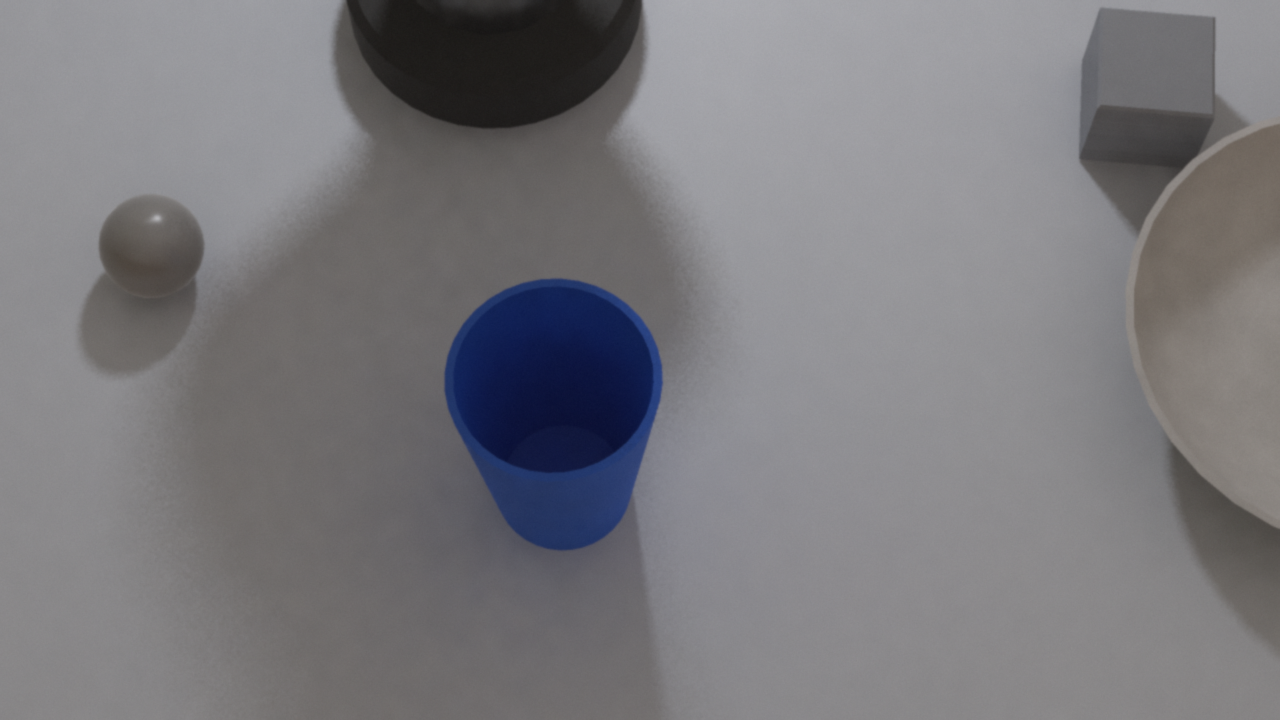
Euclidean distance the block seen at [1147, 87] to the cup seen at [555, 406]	10 inches
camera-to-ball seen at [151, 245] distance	35 inches
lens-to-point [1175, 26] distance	37 inches
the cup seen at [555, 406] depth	35 inches
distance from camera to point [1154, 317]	36 inches
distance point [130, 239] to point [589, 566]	8 inches
